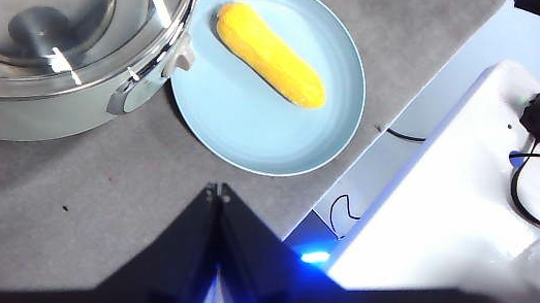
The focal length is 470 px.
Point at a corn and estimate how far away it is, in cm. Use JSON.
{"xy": [245, 32], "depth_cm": 44.2}
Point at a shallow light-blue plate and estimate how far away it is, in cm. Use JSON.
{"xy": [245, 122], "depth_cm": 44.9}
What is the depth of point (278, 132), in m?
0.453
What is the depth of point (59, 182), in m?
0.398
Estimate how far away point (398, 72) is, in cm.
51.0
